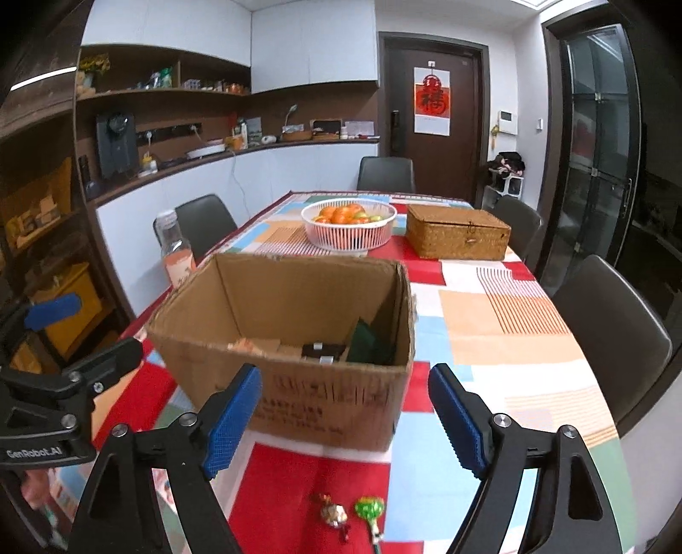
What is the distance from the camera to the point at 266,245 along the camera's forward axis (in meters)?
0.680

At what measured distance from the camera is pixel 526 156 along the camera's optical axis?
1.556m

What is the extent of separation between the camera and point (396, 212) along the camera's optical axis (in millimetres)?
662

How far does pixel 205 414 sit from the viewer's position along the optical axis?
0.075 metres

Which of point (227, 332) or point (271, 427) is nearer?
point (271, 427)

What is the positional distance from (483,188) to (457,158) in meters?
0.380

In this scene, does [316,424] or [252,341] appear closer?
[316,424]

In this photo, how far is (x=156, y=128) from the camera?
42.91 inches

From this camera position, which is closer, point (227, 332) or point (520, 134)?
point (227, 332)

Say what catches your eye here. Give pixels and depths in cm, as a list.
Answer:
- small gold-and-red wrapped sweet [334,514]: 17.4 cm
- green-wrapped lollipop [370,512]: 17.2 cm

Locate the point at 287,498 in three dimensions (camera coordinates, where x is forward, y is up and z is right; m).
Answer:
(0.197, -0.202, -0.056)

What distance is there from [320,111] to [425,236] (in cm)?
197.8

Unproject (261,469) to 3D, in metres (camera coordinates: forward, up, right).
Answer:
(0.222, -0.186, -0.089)

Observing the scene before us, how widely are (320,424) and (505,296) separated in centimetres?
44.3

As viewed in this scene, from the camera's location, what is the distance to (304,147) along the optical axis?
5.960 ft

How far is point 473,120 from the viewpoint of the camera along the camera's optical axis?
182.5 cm

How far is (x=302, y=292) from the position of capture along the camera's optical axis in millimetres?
309

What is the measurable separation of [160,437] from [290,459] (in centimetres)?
21.6
